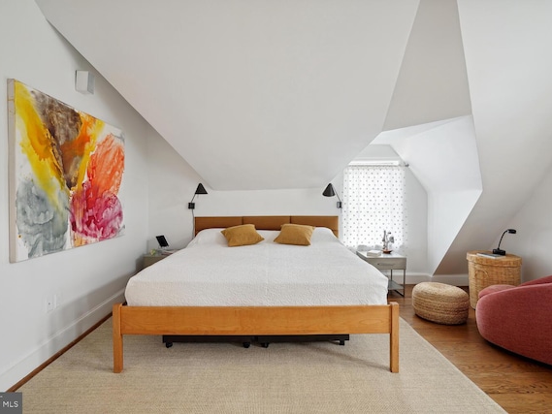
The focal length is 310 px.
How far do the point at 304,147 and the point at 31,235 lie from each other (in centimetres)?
247

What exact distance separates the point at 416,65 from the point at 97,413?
314 centimetres

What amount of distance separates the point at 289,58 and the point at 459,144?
198 cm

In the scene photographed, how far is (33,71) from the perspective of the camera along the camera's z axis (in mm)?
2045

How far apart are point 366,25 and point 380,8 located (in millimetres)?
127

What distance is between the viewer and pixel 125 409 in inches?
67.2

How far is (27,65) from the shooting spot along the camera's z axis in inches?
78.4

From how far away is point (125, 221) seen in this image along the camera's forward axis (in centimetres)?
347

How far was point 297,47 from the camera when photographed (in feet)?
7.02

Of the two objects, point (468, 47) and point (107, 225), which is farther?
point (107, 225)

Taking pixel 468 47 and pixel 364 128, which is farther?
pixel 364 128

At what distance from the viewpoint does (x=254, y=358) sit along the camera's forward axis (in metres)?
2.28

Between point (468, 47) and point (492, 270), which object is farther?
point (492, 270)

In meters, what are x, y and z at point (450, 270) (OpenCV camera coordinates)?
(2.36, 0.87, 4.27)

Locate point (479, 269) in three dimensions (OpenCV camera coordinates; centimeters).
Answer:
(218, 67, 339)

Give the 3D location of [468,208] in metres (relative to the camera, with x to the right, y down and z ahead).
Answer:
(2.10, 0.02, 3.45)

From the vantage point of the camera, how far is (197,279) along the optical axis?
2.22 metres

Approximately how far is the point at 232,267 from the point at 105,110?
204 cm

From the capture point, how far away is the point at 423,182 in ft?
14.1

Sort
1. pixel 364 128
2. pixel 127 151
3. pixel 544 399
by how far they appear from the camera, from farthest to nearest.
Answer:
pixel 127 151 > pixel 364 128 > pixel 544 399

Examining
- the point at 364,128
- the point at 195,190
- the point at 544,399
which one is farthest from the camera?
the point at 195,190

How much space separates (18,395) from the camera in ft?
5.70

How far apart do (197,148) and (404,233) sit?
3.01 meters
